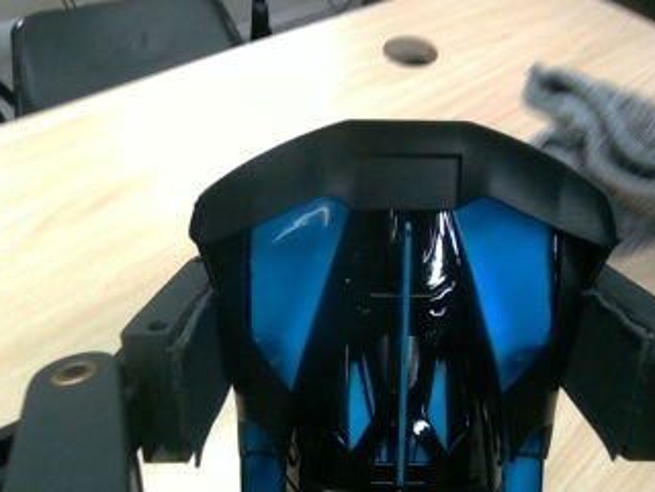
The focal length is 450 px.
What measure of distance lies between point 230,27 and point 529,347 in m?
0.943

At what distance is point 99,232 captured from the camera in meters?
0.272

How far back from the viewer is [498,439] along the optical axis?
72mm

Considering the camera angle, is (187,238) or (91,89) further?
(91,89)

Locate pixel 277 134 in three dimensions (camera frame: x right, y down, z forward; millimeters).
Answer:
(-36, -82, 327)

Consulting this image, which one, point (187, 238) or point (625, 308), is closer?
point (625, 308)

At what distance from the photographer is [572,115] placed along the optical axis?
0.648 ft

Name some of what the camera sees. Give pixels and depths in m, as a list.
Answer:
- grey cloth (649,144): 0.199 m

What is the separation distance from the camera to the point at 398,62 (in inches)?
15.20

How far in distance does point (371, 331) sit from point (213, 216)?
33 mm

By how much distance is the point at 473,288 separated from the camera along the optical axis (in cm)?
6.9

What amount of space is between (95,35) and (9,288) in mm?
751

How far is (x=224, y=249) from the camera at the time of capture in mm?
76

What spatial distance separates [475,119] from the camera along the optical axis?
34.3cm

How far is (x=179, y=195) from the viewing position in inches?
11.44

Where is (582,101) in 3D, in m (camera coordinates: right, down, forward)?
(0.116, -0.066, 0.196)

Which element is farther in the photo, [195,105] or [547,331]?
[195,105]

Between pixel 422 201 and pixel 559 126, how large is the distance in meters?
0.173
